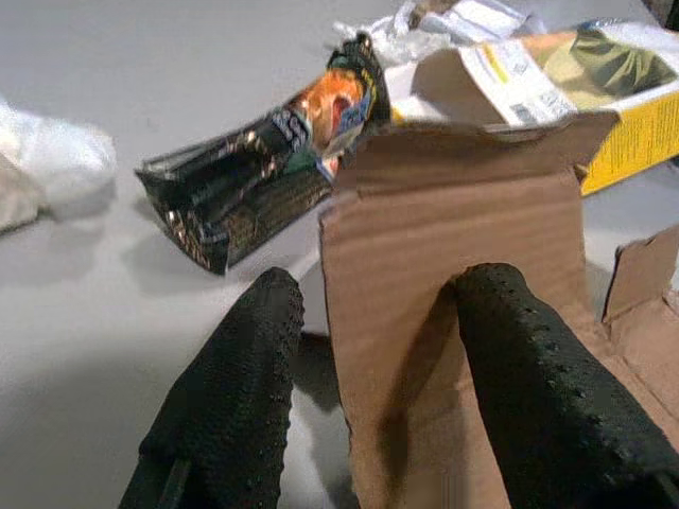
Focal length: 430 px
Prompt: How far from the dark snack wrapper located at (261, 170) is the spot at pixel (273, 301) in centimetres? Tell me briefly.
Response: Around 7.1 cm.

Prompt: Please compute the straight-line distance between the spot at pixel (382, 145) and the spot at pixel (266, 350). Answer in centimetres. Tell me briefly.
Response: Roughly 4.6 cm.

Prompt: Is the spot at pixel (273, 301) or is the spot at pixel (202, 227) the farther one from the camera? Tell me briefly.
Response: Farther: the spot at pixel (202, 227)

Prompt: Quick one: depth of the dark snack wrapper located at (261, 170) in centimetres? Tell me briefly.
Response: 15.1 cm.

